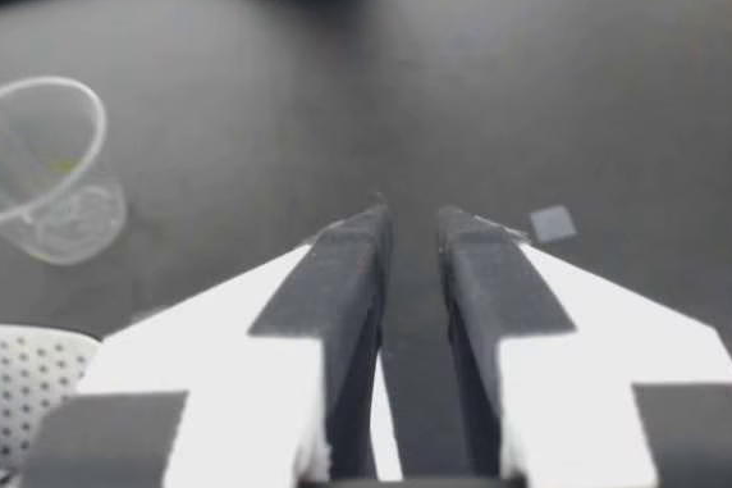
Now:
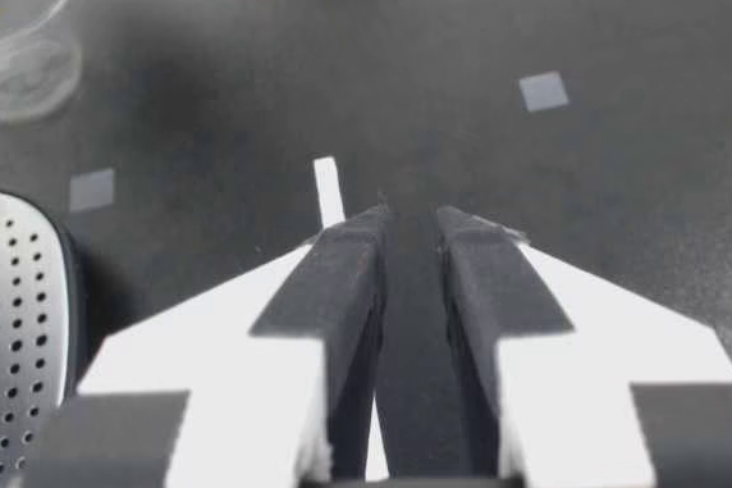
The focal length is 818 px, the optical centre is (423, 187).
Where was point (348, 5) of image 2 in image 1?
[372, 153]
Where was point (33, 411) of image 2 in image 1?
out of view
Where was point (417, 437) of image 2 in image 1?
out of view
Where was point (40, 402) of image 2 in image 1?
out of view
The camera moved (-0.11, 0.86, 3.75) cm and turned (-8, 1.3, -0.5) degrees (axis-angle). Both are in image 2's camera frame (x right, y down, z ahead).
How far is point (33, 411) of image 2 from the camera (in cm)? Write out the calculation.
Match in image 1: out of view, so can't triangulate
Estimated depth ~ 29.9 cm
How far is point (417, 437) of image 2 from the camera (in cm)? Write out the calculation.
Match in image 1: out of view, so can't triangulate
Estimated depth ~ 30.2 cm
